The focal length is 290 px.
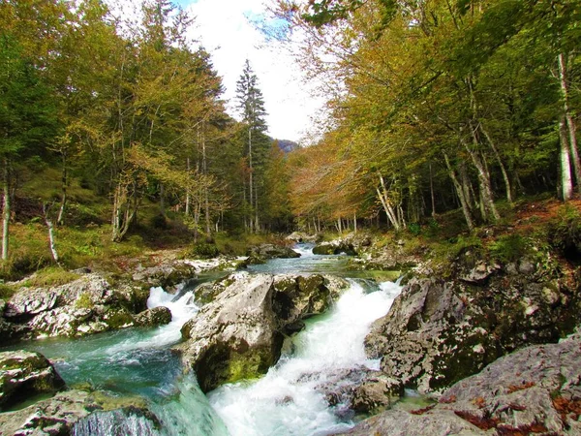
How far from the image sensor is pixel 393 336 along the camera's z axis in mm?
6457

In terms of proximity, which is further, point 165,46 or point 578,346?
point 165,46

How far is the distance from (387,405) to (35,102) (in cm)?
1450

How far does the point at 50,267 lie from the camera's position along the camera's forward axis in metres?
10.2

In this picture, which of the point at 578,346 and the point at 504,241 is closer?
the point at 578,346

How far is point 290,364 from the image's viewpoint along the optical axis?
6391 mm

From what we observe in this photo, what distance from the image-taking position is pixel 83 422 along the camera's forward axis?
137 inches

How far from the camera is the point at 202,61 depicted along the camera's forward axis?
2258 centimetres

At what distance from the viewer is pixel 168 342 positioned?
287 inches

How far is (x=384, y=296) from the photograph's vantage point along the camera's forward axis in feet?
29.4

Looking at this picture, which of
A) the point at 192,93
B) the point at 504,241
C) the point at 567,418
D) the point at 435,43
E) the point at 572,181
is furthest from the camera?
the point at 192,93

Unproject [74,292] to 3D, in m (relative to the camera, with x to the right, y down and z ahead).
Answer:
(-6.45, 2.21, 8.66)

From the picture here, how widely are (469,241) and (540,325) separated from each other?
8.57ft

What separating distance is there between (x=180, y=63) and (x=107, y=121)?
21.4 feet

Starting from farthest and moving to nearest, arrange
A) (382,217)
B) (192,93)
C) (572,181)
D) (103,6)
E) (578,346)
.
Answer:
(382,217) → (192,93) → (103,6) → (572,181) → (578,346)

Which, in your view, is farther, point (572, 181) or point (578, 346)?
point (572, 181)

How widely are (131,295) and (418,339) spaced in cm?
845

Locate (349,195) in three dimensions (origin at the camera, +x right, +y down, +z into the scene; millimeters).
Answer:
(4095, -1591, 20312)

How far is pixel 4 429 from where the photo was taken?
308 centimetres

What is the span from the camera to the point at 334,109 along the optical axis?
8586mm

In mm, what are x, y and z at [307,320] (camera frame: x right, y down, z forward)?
(486, 2931, 8336)

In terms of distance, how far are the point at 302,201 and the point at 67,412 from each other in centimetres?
2242

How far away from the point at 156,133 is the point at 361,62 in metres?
17.4
